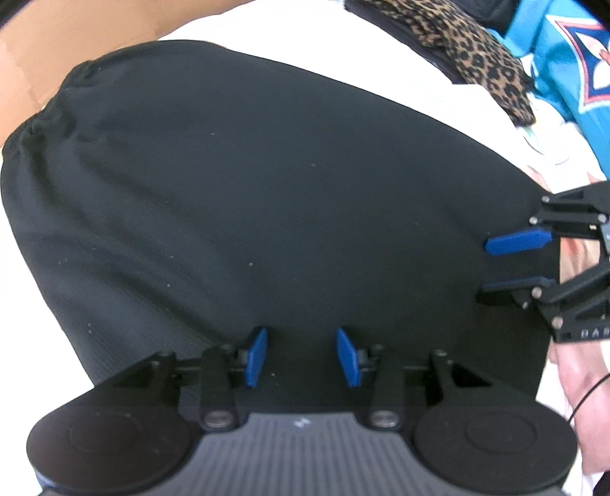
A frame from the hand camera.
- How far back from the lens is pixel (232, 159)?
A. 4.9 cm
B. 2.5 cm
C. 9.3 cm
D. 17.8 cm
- D
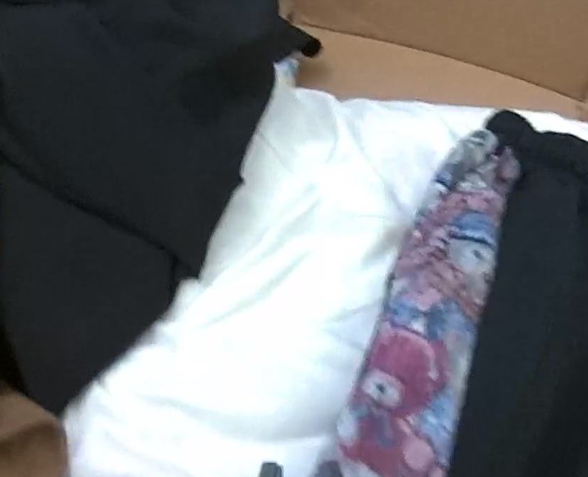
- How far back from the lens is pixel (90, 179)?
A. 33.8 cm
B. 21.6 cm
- B
